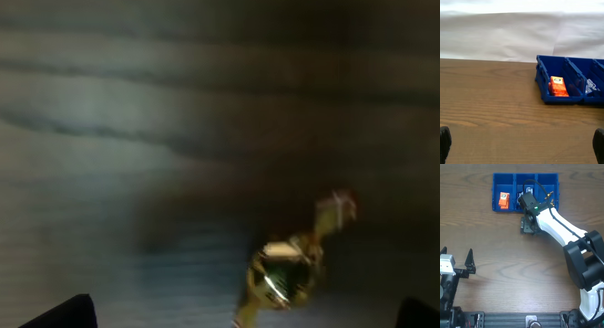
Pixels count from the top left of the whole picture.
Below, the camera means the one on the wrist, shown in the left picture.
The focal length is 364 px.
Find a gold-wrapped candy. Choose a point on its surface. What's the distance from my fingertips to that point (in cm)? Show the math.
Where the fingertips would meet: at (250, 297), depth ≈ 9.9 cm
Gold-wrapped candy: at (285, 273), depth ≈ 10.9 cm
Forward = object depth - fingertip depth = 10.9 - 9.9 = 1.0 cm
Right of the fingertips ≈ 1.0 cm
Down from the fingertips ≈ -0.4 cm
Total distance = √(forward² + right² + down²) = √(1.0² + 1.0² + (-0.4)²) = 1.5 cm
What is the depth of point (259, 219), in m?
0.118
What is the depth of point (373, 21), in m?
0.105
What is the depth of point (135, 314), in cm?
12.6
